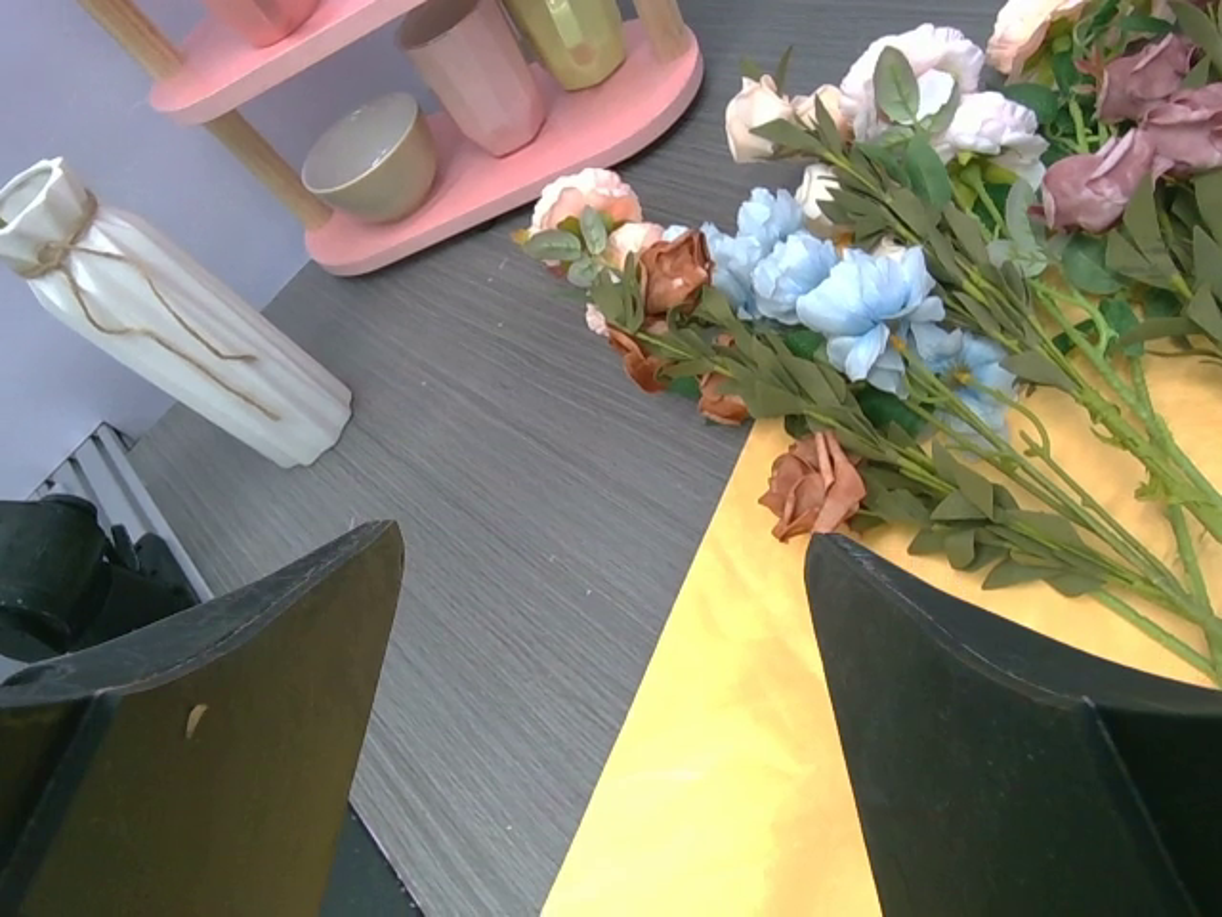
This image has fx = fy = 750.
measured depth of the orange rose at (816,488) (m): 0.321
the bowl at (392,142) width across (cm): 10.1
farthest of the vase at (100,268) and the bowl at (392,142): bowl
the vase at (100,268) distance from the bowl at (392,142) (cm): 28.7
